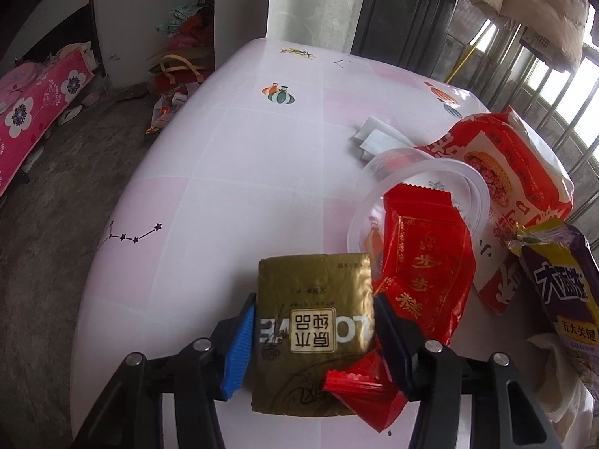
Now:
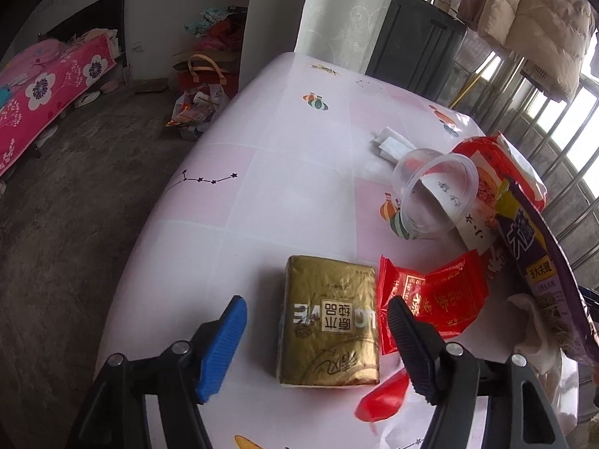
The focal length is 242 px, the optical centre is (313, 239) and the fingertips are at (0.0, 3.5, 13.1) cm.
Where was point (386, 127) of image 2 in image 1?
[370, 117]
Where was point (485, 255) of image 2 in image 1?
[493, 281]
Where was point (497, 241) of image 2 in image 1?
[509, 258]
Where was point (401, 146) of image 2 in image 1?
[389, 139]
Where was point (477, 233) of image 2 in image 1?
[483, 250]
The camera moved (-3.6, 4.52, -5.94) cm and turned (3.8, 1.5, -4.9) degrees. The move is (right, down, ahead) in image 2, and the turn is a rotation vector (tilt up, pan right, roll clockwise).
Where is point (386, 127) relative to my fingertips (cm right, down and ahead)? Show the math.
Match in image 1: (370, 117)
Lens distortion: too large to triangulate
Estimated depth ≈ 28.6 cm
Right of the camera ≈ 9.6 cm
Down from the camera ≈ -14.8 cm
Offset = (right, down, depth) - fingertips = (9.6, -14.8, 28.6) - (0.0, 3.5, 13.1) = (9.6, -18.3, 15.5) cm
If I closed now, would that point be between the fingertips? no
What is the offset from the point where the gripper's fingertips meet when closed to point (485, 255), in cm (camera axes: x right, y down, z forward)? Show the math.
Match in image 1: (493, 281)
Lens distortion: too large to triangulate
Estimated depth ≈ 21.4 cm
Right of the camera ≈ 18.6 cm
Down from the camera ≈ 1.7 cm
Offset = (right, down, depth) - fingertips = (18.6, 1.7, 21.4) - (0.0, 3.5, 13.1) = (18.6, -1.8, 8.3) cm
If I closed now, would that point be between the fingertips? no
